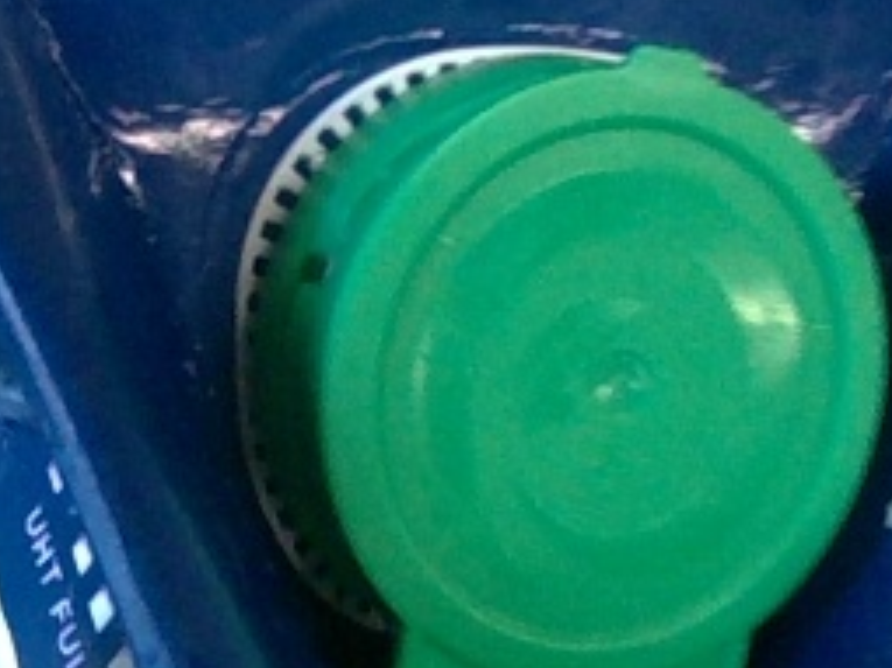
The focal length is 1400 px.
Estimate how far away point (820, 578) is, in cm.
7.0
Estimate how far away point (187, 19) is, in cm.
6.6
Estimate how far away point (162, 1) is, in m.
0.07
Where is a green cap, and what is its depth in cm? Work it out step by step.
Position in the image: (571, 323)
Edge pixels: (257, 416), (876, 416)
Apparent size = 876 - 257 = 619 px
True size ≈ 2.9 cm
Distance from the camera = focal length · true size / apparent size = 1400 · 2.9 / 619 = 6.6 cm
